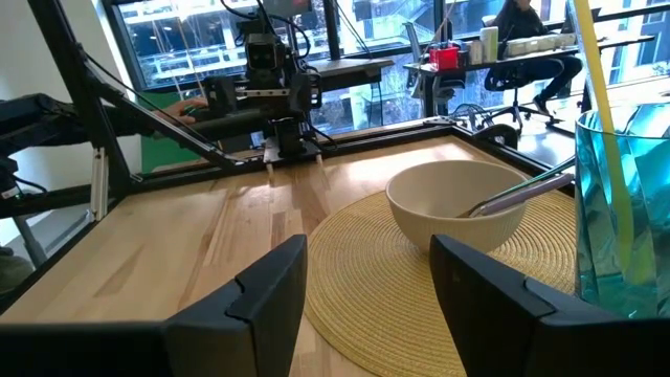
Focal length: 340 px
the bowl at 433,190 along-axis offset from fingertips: 30.7 cm
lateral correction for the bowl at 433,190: Right
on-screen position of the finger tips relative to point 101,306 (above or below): Above
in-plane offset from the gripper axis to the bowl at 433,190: 10.7 cm right, 9.6 cm down
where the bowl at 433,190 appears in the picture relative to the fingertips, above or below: Above
